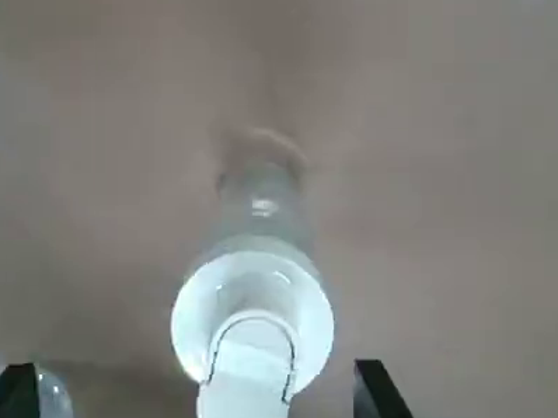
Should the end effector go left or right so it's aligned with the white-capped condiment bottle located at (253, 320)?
right
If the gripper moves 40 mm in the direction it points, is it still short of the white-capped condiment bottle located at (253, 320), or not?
no
